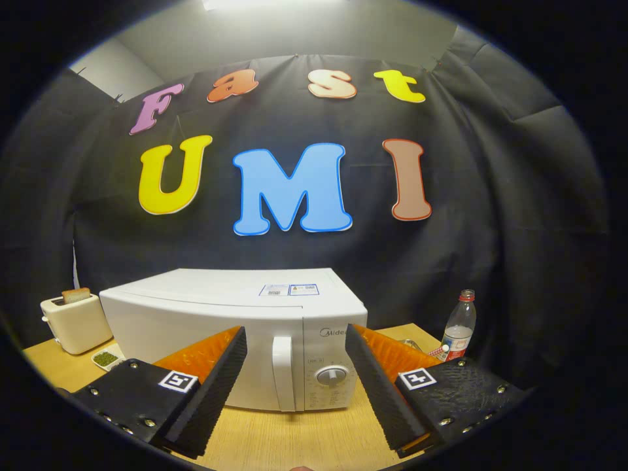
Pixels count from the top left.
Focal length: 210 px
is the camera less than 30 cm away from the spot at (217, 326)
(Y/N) Y.
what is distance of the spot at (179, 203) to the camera 57.1 cm.
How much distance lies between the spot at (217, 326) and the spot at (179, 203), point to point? 54.5 cm.
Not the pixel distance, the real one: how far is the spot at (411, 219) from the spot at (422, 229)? 4.7 cm.
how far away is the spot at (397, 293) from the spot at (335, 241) 24.7 cm.
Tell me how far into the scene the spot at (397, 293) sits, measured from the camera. 55.5 cm.
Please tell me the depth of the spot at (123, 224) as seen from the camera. 55.0 cm.
